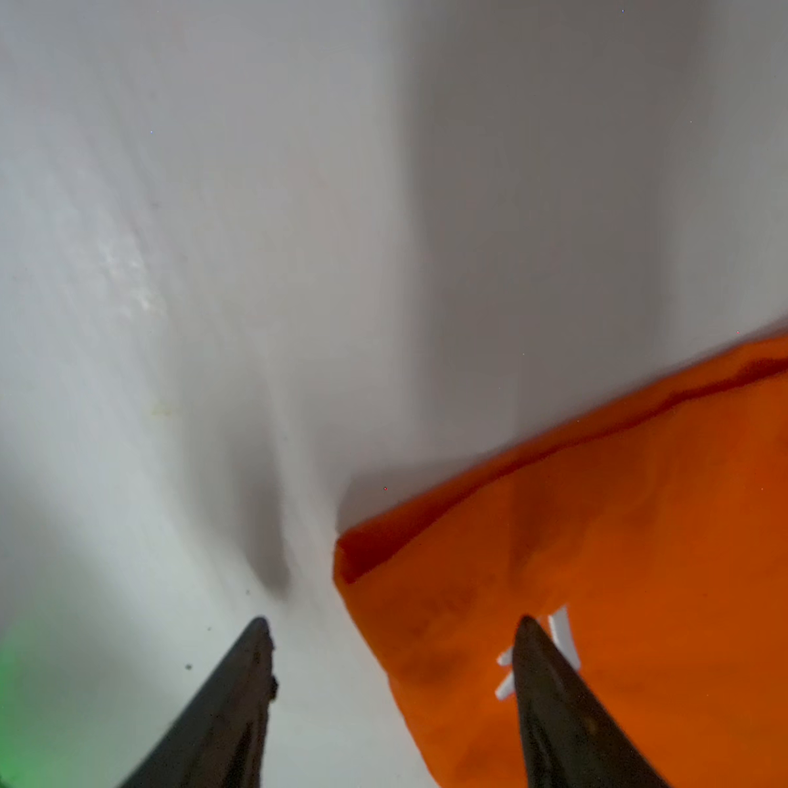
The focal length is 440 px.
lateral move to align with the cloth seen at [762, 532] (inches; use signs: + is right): +4
